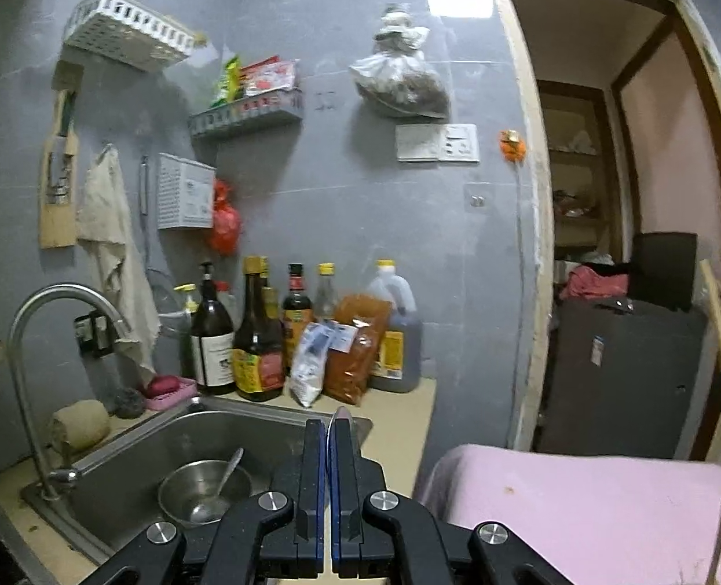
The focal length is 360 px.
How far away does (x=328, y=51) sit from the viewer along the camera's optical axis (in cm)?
73.1

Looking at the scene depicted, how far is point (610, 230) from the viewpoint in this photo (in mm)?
1655

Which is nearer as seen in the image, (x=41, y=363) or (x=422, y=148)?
(x=41, y=363)

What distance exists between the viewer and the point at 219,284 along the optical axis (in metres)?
0.74

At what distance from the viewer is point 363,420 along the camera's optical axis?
1.801ft

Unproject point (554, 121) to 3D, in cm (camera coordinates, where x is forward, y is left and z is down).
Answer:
(174.3, -118.5, -106.1)

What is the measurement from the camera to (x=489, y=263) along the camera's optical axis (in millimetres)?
703

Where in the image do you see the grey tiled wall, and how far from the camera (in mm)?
(355,221), 762 mm

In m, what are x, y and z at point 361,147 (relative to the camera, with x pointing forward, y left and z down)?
(0.740, -0.007, -0.321)

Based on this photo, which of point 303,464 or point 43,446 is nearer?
point 303,464

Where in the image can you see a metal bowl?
(198, 490)

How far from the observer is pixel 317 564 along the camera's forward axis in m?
0.06

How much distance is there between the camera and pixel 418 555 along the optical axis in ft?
0.18

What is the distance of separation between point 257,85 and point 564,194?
1.79 meters

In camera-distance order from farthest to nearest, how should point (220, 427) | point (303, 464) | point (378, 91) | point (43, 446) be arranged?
point (378, 91)
point (220, 427)
point (43, 446)
point (303, 464)

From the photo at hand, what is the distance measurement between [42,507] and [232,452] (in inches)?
14.64

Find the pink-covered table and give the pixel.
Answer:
[610,505]

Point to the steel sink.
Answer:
(129, 470)

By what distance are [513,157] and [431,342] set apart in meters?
0.44

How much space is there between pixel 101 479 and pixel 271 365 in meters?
0.36

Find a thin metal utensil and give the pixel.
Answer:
(340, 415)

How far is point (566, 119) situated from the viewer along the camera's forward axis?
171.5 cm
